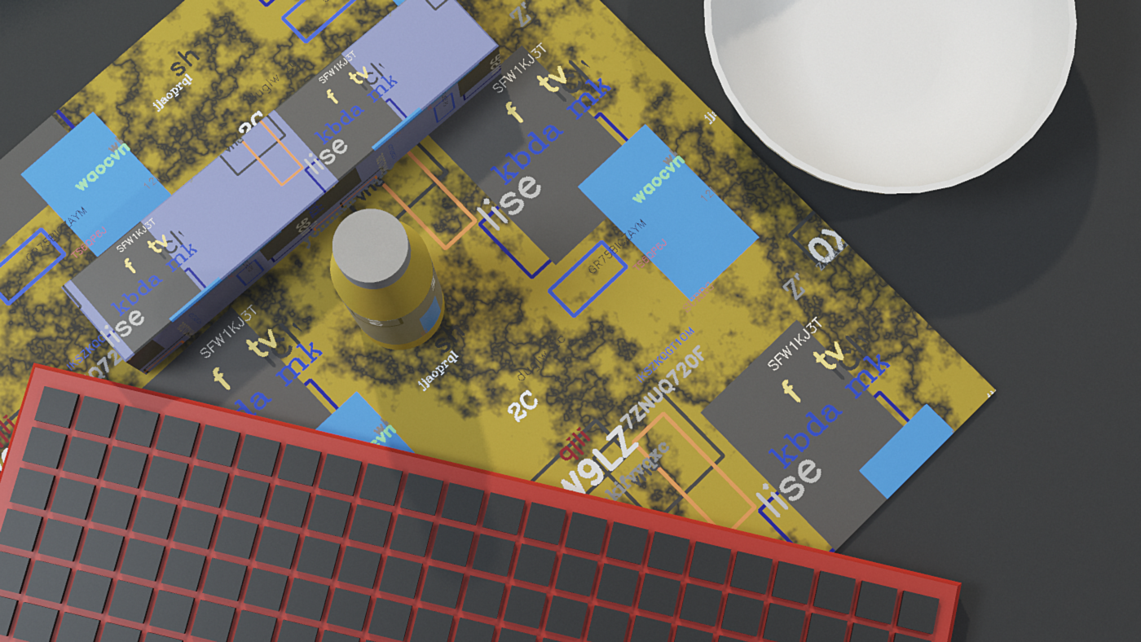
camera to the bottle seen at [386, 279] distance pls
Answer:
The bottle seen at [386, 279] lies at roughly 631 mm from the camera.
The surface at [240, 271] is less than 400 mm from camera, true? (yes/no)
Answer:
no
what is distance of the box seen at [284, 179] to the camera
Answer:
The range from the camera to the box seen at [284, 179] is 723 mm.
In this image, is the surface at [171, 252] over 500 mm away from the camera? (yes/no)
Answer:
yes
the depth at the surface at [249, 582]?
Answer:
The surface at [249, 582] appears at a camera distance of 709 mm.
